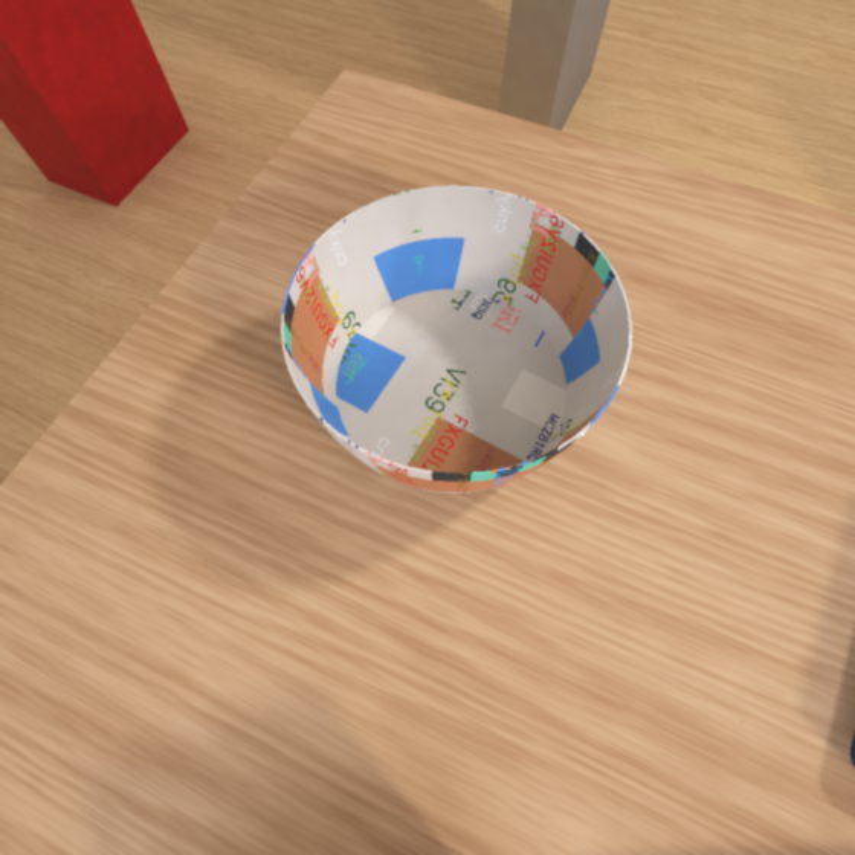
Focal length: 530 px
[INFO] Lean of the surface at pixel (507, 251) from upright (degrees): 12 deg
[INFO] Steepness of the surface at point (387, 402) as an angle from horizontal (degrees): 0 deg
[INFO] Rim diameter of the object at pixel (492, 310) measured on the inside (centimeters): 17.7 centimeters
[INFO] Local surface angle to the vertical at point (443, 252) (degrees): 14 deg
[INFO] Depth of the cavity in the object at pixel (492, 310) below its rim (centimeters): 7.3 centimeters
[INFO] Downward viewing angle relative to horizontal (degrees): 65 deg
